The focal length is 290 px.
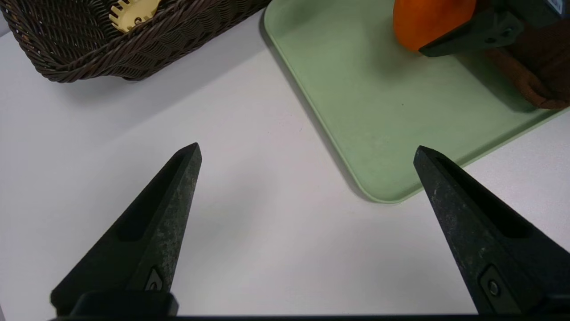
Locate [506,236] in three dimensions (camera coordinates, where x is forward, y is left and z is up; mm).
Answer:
(74, -58, -19)

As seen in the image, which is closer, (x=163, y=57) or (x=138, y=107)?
(x=163, y=57)

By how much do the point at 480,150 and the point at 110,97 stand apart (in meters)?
0.431

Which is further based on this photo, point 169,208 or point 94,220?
point 94,220

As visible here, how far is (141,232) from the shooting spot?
0.248 ft

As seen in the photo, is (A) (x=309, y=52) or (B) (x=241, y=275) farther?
(A) (x=309, y=52)

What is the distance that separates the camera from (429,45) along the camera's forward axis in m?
0.250

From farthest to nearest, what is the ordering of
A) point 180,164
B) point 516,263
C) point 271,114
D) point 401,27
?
point 271,114, point 401,27, point 180,164, point 516,263

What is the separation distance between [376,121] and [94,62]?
0.910 ft

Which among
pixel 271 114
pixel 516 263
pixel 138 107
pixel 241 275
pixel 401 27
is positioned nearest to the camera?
pixel 516 263

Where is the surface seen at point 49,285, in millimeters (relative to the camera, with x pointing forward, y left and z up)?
(330, 274, -142)

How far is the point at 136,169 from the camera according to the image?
0.339m

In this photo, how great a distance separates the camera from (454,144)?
0.298 meters

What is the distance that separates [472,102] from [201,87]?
302 millimetres

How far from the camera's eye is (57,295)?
0.197 ft

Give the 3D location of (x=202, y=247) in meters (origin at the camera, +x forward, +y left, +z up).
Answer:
(0.316, 0.090, -0.094)

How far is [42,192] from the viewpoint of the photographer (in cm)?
34.9

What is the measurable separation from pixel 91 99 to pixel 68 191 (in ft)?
0.384

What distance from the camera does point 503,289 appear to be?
0.071 meters

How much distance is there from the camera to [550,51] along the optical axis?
251mm

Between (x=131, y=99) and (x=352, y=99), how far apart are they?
26.8 cm

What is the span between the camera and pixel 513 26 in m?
0.199

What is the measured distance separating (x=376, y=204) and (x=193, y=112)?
0.765 ft
